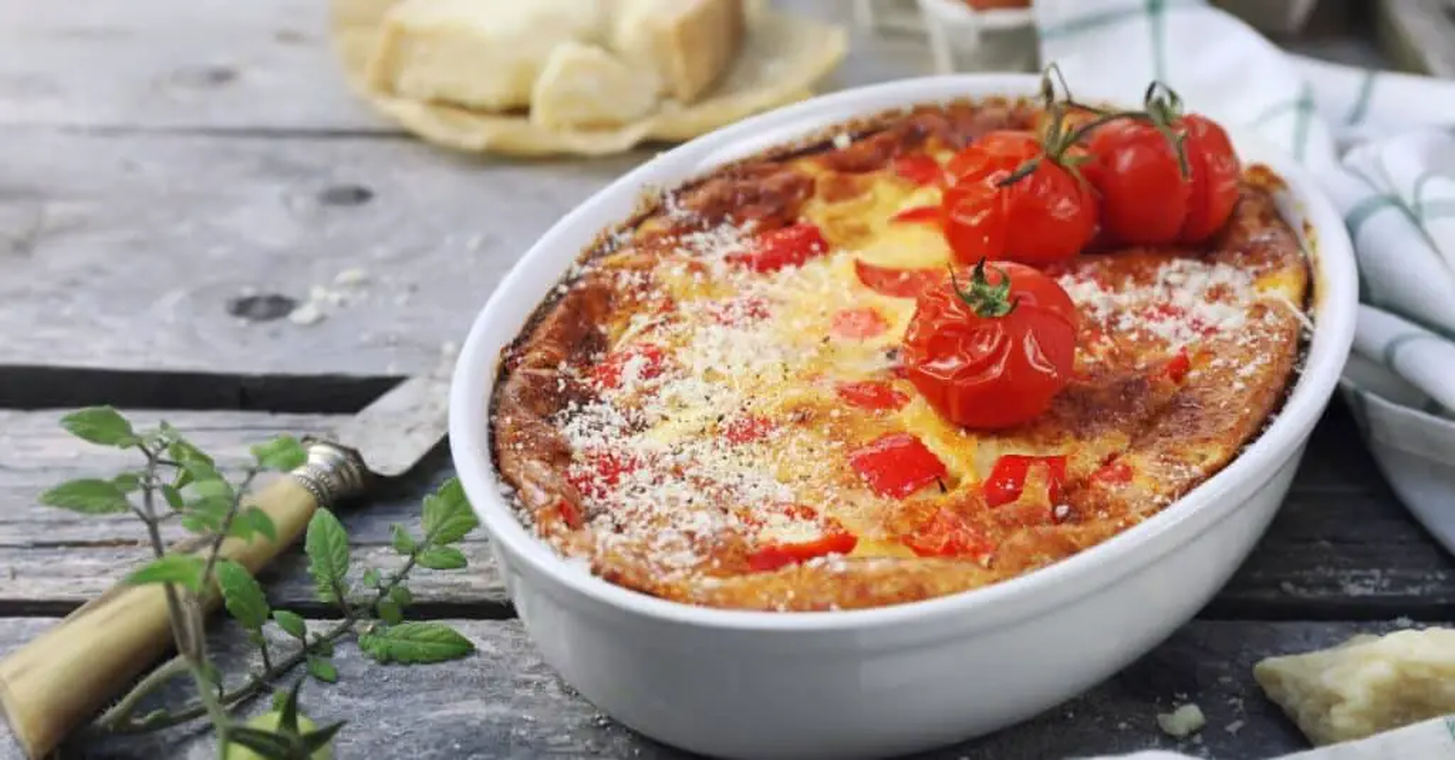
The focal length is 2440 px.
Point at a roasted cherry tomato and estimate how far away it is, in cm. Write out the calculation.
Position in the image: (991, 345)
Opposite edges: (911, 382), (1074, 306)
Size in pixels = √((1074 - 911)² + (382 - 306)²) = 180 px
Real size ≈ 4.5 cm
Depth = focal length × real size / size in pixels = 2440 × 4.5 / 180 = 61.0 cm
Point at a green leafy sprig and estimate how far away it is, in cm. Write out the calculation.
Position in the image: (242, 594)
Opposite edges: (58, 485), (465, 655)
Size in pixels = √((465 - 58)² + (655 - 485)²) = 441 px
Real size ≈ 10.6 cm
Depth = focal length × real size / size in pixels = 2440 × 10.6 / 441 = 58.6 cm
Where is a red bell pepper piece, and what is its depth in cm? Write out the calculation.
Position in the image: (783, 247)
Opposite edges: (729, 262), (824, 237)
Size in pixels = √((824 - 729)² + (262 - 237)²) = 98 px
Real size ≈ 2.8 cm
Depth = focal length × real size / size in pixels = 2440 × 2.8 / 98 = 69.7 cm
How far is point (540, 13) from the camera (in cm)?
89.1
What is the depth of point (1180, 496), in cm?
58.8
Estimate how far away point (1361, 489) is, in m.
0.686
